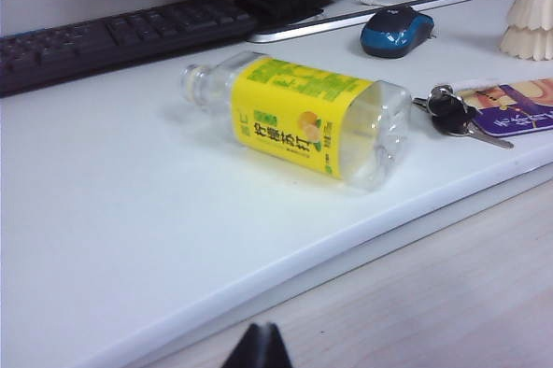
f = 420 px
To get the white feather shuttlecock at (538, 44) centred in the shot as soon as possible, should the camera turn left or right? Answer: right
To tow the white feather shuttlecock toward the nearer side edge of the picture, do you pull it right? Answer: yes
